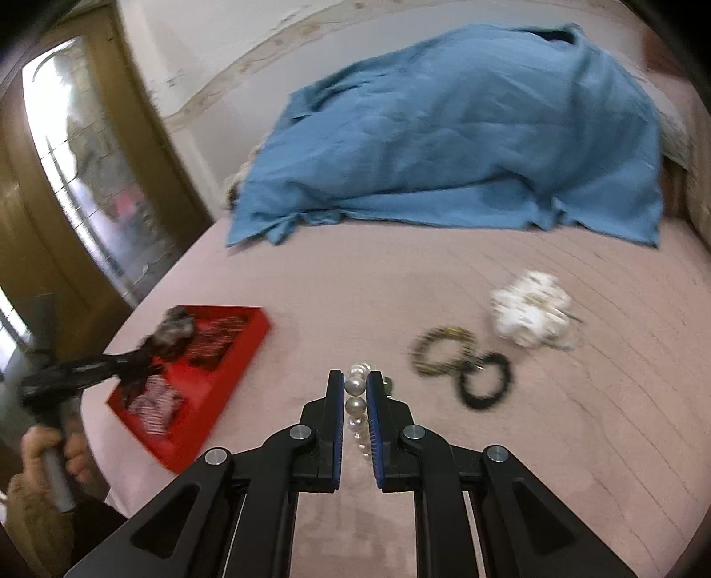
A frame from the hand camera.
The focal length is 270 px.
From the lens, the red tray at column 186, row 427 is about 22.5 centimeters away.
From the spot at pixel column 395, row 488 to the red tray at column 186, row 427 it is 25.2 centimeters.
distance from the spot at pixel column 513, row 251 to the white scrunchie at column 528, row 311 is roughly 15.3 centimeters
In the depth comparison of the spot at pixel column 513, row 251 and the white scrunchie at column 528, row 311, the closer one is the white scrunchie at column 528, row 311.
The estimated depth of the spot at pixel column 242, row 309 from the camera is 34.9 centimeters.
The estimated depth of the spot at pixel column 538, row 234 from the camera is 32.2 centimeters.
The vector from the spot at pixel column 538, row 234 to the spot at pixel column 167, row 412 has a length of 55.2 centimeters.
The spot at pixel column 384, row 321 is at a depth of 30.2 centimeters.
